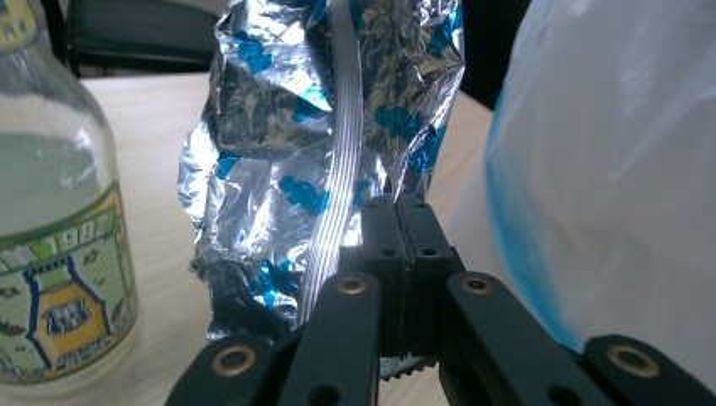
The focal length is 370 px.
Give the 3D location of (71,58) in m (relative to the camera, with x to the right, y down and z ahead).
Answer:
(-0.669, -0.338, 0.848)

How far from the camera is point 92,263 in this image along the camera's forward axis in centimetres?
12.4

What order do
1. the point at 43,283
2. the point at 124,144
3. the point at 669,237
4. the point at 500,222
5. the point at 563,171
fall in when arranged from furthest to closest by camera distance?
the point at 124,144 > the point at 500,222 > the point at 563,171 > the point at 669,237 > the point at 43,283

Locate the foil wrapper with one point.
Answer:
[311,142]

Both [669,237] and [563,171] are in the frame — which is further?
[563,171]

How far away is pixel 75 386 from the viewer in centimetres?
15.9

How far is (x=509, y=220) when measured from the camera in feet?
0.662

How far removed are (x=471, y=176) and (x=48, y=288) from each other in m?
0.219

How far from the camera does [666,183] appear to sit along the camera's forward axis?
0.455 feet

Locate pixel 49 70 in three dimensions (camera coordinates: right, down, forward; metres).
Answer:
(-0.084, -0.036, 0.100)

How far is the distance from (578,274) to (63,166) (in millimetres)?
211

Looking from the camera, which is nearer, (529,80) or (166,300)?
(529,80)

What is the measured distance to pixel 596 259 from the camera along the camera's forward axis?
0.169 m

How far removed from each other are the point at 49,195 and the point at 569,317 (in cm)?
22.4

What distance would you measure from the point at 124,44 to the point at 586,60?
3.435 ft

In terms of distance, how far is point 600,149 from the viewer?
15.1cm

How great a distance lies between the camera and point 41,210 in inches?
4.02

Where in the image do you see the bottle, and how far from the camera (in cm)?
(59,229), 10.9 cm

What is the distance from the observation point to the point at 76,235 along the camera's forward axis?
0.375 feet
